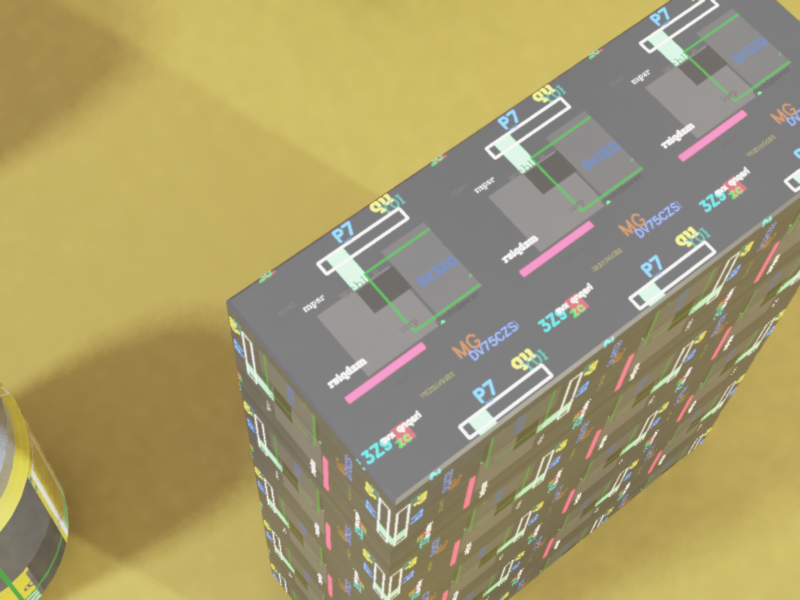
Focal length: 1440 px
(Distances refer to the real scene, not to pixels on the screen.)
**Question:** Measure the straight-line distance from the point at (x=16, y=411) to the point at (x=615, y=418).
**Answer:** 7.8 inches.

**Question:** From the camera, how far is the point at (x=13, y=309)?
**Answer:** 22.7 inches.

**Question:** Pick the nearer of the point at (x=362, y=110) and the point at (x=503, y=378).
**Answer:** The point at (x=503, y=378).

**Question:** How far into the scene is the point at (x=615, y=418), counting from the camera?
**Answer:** 15.8 inches.

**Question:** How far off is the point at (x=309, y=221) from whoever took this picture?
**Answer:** 23.6 inches.

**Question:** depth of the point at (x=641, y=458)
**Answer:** 19.2 inches.

